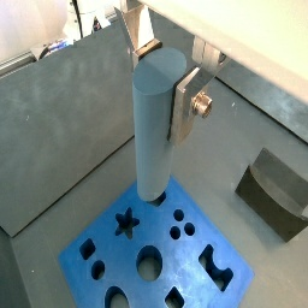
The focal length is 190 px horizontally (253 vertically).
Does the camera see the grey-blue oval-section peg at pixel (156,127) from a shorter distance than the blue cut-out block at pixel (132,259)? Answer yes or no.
Yes
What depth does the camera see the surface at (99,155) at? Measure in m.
0.453
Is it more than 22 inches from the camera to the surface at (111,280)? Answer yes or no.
No
